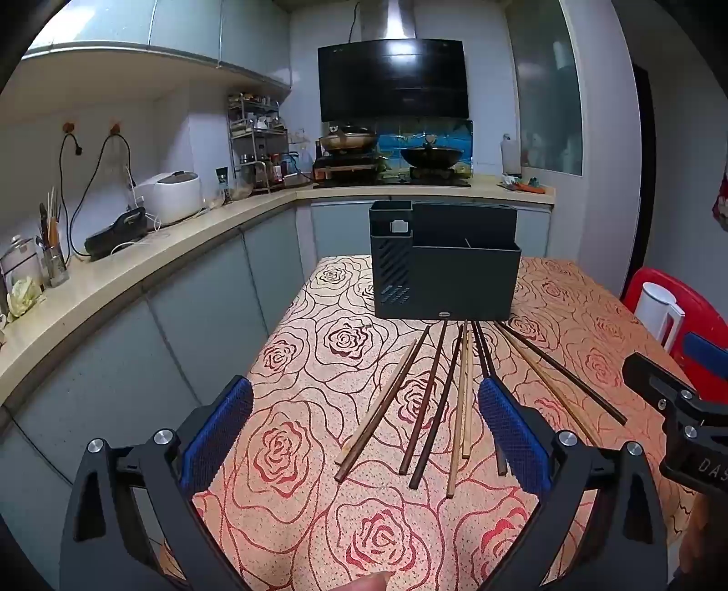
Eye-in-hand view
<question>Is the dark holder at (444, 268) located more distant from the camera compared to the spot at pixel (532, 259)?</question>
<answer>no</answer>
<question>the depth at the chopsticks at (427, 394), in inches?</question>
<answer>about 11.2 in</answer>
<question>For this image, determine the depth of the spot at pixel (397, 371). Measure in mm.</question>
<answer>about 316 mm</answer>
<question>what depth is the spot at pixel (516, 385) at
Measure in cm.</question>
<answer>about 27.8 cm</answer>
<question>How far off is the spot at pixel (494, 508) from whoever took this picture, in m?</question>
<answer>about 0.161 m</answer>
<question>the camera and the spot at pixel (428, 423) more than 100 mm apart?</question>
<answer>yes</answer>
